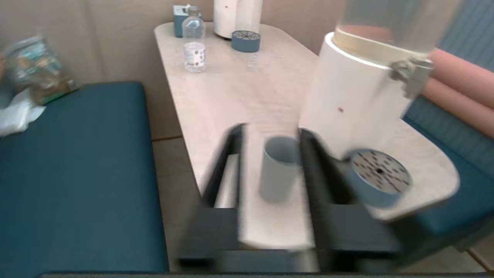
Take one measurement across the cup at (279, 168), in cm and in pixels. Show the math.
Physical size: about 12.3 cm
Endpoints: (276, 202), (283, 136)
Apparent size = sqrt((283 - 276)^2 + (202 - 136)^2) = 66 px
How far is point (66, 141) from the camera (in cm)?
93.1
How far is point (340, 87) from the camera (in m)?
0.484
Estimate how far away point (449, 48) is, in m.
1.203
